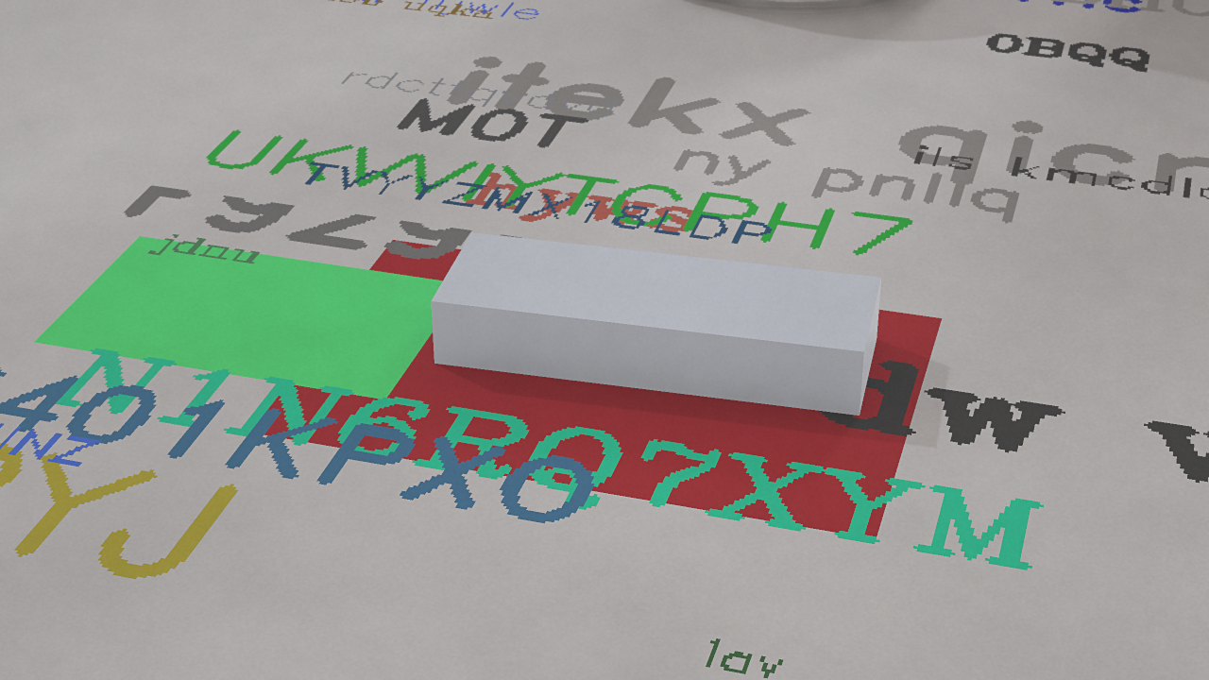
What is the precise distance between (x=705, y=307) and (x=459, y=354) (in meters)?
0.051

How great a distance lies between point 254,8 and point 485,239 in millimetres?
177

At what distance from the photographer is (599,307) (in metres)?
0.412

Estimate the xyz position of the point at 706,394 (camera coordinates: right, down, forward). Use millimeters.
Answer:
(20, 11, 411)

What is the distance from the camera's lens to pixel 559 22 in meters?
0.572

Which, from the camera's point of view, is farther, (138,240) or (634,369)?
(138,240)

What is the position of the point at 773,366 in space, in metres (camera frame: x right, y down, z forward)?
(0.033, 0.005, 0.404)

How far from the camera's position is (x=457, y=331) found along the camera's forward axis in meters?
0.417

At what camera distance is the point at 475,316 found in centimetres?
41.4

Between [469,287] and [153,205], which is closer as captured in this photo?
[469,287]

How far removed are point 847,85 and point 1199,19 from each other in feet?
0.362

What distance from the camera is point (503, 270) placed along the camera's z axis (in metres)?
0.425

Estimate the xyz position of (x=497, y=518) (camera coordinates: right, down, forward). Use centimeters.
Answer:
(-2.0, 3.3, 37.7)

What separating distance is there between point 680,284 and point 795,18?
17.7 cm

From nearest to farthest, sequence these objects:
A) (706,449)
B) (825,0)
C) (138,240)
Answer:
(706,449), (138,240), (825,0)

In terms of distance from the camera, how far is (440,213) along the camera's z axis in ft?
1.565

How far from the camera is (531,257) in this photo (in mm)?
429

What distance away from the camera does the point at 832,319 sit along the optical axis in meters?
0.408

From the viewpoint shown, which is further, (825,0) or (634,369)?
(825,0)

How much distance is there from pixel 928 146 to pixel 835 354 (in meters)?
0.122

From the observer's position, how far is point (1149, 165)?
497 millimetres

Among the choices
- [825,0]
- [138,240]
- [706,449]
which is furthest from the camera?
[825,0]
